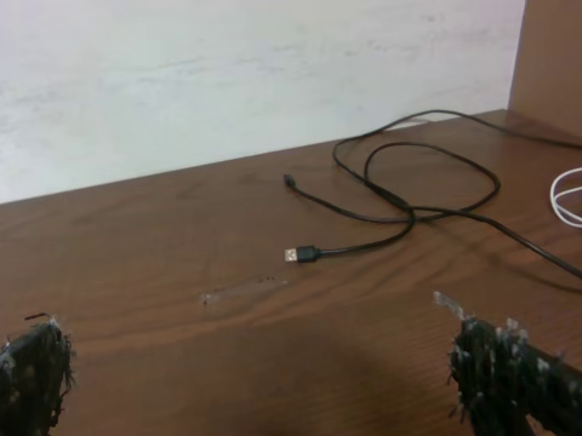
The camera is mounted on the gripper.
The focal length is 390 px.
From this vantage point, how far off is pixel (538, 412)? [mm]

Approx. 69 mm

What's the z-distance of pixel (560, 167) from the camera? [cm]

Approx. 51.5 cm

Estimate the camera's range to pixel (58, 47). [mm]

Approx. 478 mm

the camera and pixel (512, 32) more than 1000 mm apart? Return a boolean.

False

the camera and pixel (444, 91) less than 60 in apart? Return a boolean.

True

